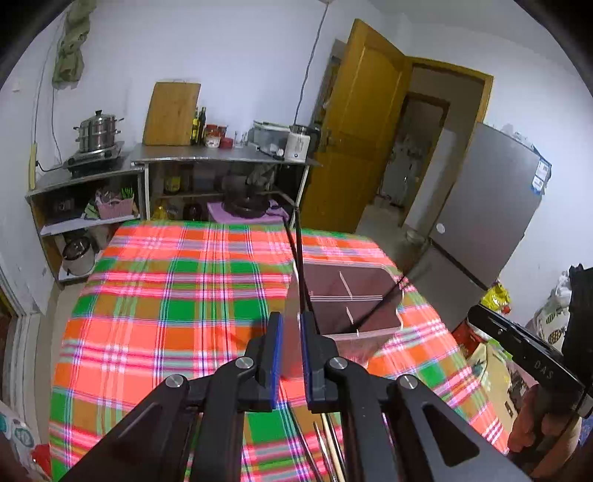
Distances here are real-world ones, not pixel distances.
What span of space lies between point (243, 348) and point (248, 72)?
1.702 meters

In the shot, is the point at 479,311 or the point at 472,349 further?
the point at 472,349

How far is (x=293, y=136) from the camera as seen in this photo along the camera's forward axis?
1.283 meters

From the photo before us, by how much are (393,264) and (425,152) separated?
3.544 metres

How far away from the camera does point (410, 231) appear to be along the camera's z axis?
9.210ft

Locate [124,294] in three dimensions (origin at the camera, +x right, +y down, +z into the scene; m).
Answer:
(-0.289, 0.059, 0.307)

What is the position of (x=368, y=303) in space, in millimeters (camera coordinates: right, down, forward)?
(100, 58, 288)

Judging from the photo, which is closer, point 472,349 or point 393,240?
point 472,349

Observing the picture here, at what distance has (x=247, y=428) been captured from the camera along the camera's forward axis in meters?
0.219

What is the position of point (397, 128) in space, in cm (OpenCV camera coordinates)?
(167.4, -210.8, 296.3)

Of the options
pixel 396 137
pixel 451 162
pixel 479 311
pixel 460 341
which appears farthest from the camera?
pixel 396 137

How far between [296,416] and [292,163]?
4.429 ft

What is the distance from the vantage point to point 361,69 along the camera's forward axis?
1.190 m

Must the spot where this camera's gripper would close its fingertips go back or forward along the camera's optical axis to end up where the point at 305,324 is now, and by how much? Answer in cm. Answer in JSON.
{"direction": "back", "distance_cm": 2.3}

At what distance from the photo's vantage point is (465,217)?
0.953 meters

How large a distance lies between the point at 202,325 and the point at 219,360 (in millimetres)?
63

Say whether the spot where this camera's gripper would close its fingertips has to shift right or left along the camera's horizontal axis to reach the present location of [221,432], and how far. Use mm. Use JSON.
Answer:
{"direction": "left", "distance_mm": 19}

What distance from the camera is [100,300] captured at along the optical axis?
0.913 ft

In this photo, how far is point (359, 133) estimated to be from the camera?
1.587 m

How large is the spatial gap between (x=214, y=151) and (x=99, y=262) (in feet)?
3.550

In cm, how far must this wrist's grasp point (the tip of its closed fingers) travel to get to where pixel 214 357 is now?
21.4

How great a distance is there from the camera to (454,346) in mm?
387

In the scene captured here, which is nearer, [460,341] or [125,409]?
[125,409]

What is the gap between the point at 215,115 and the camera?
4.190 ft

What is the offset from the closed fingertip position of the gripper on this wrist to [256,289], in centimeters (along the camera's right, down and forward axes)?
(-6.6, 1.9, 26.9)

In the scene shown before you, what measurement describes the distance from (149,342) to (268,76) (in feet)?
5.797

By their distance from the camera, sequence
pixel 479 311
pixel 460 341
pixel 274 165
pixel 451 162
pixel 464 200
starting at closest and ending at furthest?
1. pixel 479 311
2. pixel 464 200
3. pixel 460 341
4. pixel 274 165
5. pixel 451 162
